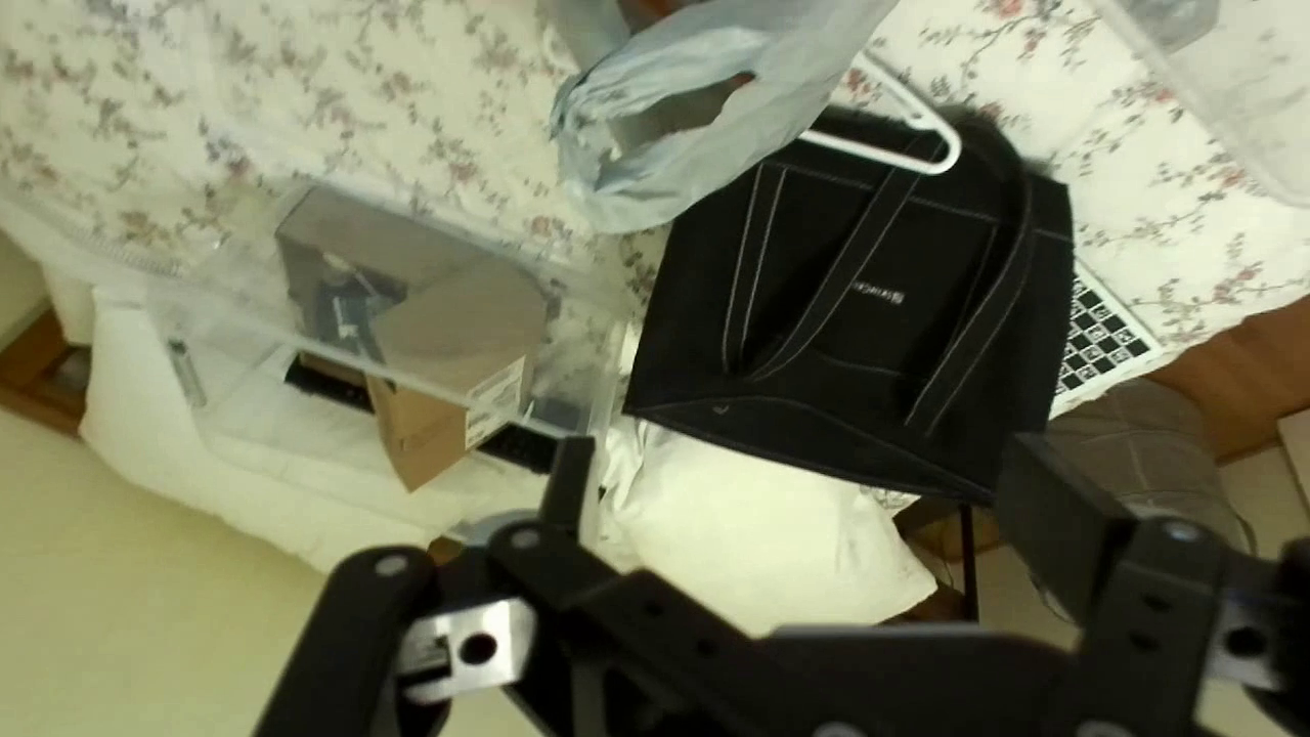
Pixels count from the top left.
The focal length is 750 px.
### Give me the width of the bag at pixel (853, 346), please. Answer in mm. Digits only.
420

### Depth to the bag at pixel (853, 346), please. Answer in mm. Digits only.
816

